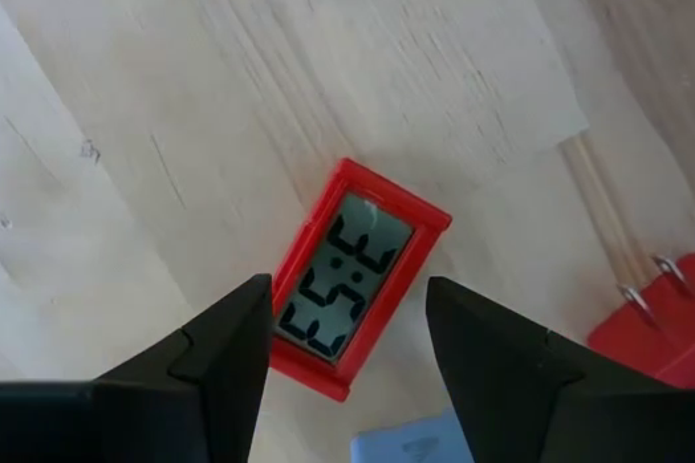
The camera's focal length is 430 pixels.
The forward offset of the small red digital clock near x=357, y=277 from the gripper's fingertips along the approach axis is 2.0 centimeters.
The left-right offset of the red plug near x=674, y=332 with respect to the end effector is 9.3 centimeters right.
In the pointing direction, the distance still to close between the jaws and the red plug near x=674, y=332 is 0.9 centimeters.
